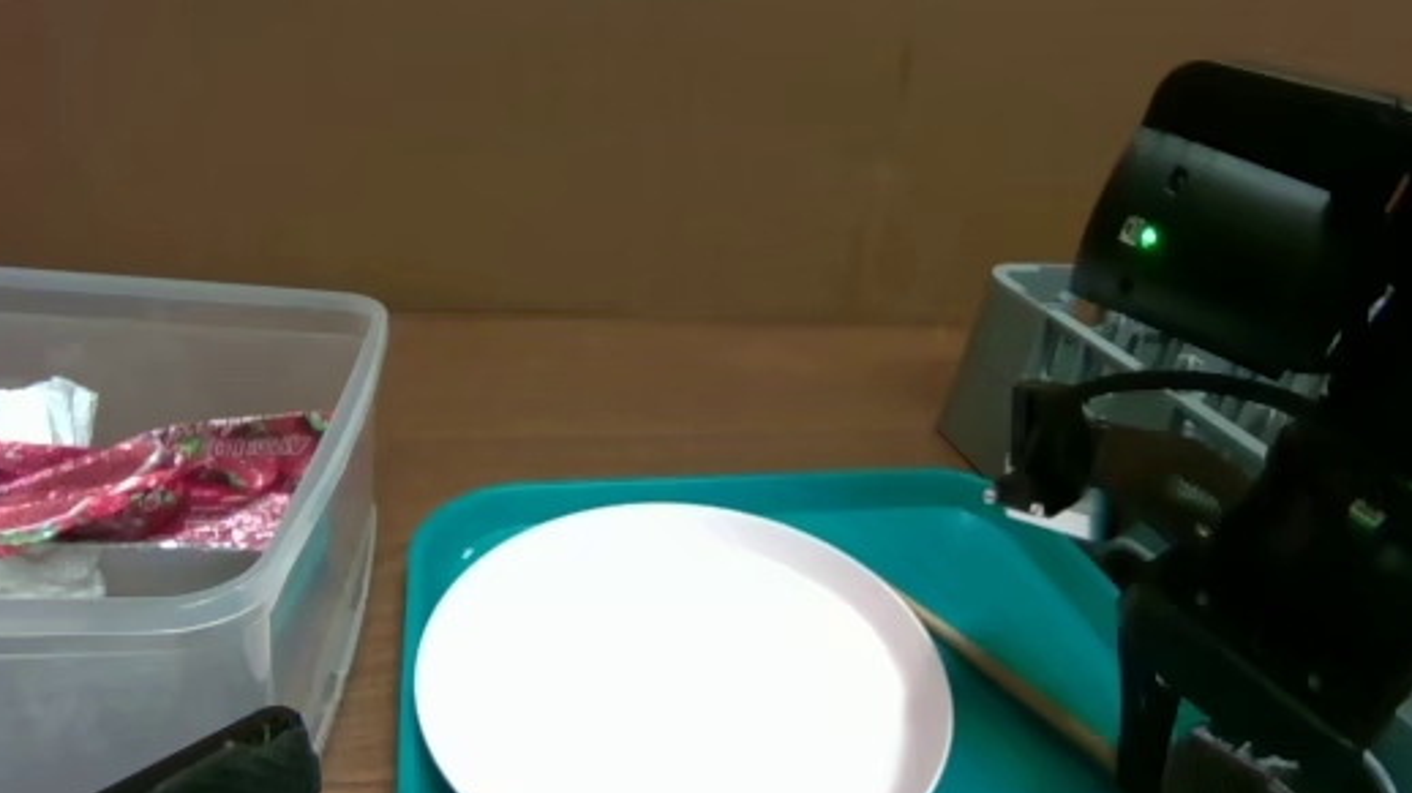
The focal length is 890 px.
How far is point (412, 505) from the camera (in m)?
0.408
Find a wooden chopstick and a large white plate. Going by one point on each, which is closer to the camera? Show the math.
Wooden chopstick: at (1009, 685), depth ~ 35.2 cm
Large white plate: at (682, 701), depth ~ 32.0 cm
Depths: 32.0 < 35.2
Answer: large white plate
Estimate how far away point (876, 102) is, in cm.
59.7
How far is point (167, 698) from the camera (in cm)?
20.3
